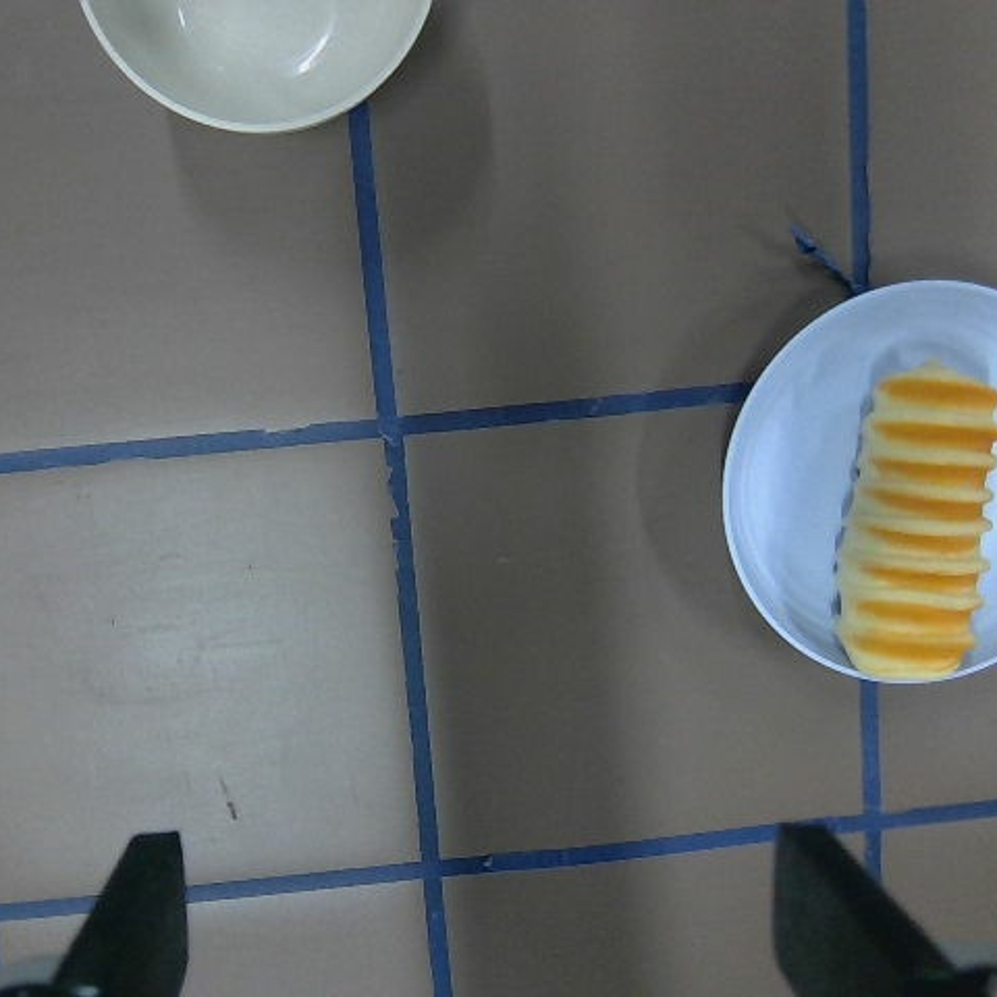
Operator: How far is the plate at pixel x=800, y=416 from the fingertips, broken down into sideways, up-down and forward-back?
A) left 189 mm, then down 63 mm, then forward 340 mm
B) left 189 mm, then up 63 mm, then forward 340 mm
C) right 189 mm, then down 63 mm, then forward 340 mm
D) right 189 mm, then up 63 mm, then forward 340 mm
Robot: D
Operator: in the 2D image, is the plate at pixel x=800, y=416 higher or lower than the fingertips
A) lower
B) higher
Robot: B
